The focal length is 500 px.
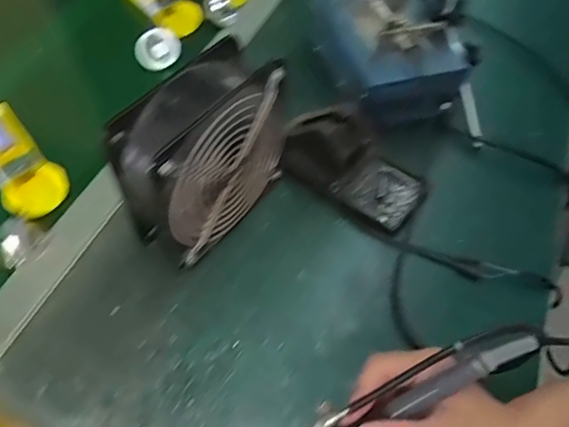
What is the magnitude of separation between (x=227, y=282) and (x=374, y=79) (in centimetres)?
27.7

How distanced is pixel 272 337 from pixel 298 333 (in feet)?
0.073

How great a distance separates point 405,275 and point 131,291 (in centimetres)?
24.6

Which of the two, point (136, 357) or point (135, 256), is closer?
point (136, 357)

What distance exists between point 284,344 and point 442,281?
0.157 meters

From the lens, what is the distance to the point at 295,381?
15.19 inches

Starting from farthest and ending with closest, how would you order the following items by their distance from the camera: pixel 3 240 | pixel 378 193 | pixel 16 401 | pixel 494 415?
pixel 378 193 > pixel 3 240 > pixel 16 401 > pixel 494 415

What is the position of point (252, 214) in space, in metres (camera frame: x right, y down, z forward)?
(-0.029, 0.001, 0.445)

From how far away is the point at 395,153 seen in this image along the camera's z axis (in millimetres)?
593

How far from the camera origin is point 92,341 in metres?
0.394

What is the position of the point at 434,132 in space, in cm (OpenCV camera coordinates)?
(15.7, -8.5, 52.1)

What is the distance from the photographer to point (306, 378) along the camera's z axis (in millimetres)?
388

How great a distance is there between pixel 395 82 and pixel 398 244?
0.177 m

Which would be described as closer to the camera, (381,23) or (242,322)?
(242,322)

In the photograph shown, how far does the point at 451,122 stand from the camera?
0.493 meters

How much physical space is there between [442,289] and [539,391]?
0.132 m

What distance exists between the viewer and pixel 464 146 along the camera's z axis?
1.665 ft

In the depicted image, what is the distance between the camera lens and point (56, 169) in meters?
0.454

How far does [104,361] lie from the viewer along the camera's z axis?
0.387m

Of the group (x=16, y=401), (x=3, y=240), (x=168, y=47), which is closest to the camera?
(x=16, y=401)

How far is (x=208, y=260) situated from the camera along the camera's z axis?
43.5 centimetres

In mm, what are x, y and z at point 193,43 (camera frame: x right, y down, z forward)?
(-99, -184, 536)

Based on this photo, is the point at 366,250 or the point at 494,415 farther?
the point at 366,250
